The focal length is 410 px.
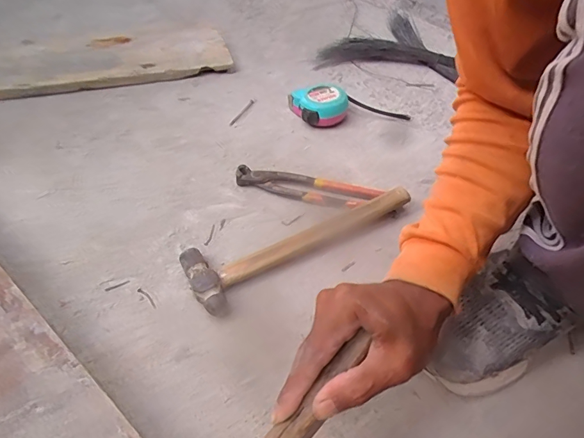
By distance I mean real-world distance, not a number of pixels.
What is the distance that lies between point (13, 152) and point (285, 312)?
48.4cm

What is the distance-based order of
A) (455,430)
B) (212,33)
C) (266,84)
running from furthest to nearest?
(212,33), (266,84), (455,430)

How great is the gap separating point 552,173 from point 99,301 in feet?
1.419

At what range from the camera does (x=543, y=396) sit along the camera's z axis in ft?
1.367

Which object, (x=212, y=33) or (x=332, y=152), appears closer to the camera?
(x=332, y=152)

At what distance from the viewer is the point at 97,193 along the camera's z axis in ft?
1.828

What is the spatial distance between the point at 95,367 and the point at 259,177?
0.969 feet

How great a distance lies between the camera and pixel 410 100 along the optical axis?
727 mm

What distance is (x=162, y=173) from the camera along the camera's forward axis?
0.582 metres

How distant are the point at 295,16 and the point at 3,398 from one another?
0.865 m

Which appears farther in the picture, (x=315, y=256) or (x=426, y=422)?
(x=315, y=256)

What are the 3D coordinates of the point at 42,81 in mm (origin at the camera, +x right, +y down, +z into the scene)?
(-432, -239, 709)

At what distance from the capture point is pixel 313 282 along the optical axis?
0.470m

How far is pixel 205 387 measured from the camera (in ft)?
1.291

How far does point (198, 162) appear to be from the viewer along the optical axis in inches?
23.53

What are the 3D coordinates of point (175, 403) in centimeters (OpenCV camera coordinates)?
(-10.9, 17.2, 38.4)

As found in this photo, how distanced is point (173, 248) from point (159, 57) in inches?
16.47

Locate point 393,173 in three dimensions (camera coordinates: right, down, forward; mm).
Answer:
(144, -65, 592)

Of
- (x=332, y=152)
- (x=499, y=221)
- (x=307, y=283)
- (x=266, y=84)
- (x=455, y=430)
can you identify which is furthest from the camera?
(x=266, y=84)

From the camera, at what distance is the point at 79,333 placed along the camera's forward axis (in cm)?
42.6

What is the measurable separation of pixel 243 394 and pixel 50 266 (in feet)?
0.910

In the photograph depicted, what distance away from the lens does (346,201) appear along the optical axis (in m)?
0.537

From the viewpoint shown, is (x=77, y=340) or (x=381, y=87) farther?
(x=381, y=87)
